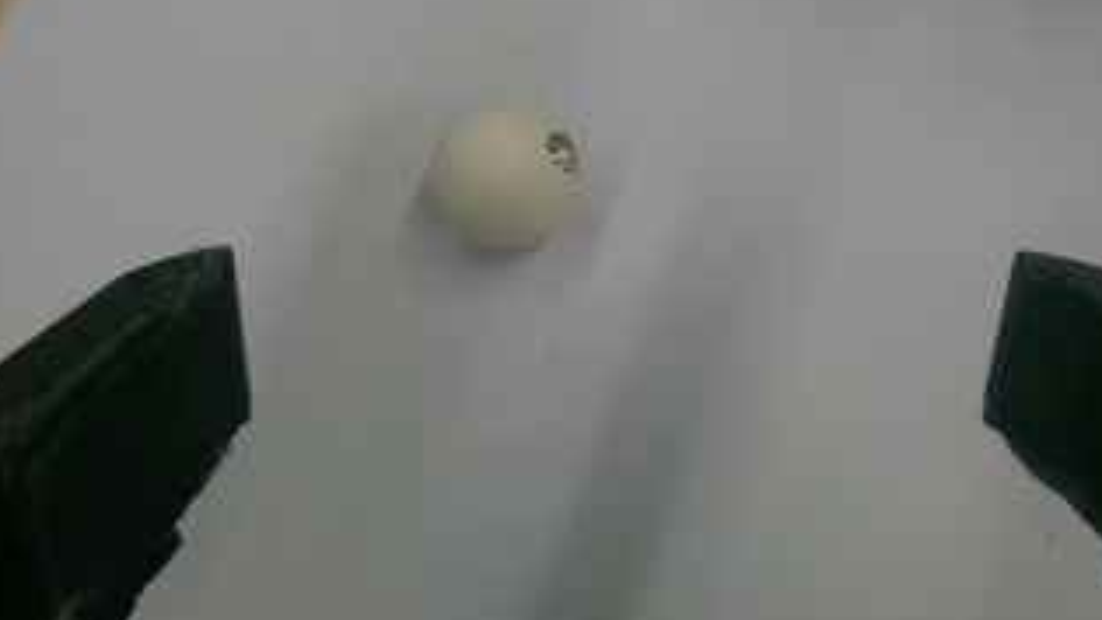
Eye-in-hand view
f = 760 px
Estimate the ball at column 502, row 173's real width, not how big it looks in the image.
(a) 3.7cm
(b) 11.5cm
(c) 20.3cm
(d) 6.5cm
(a)
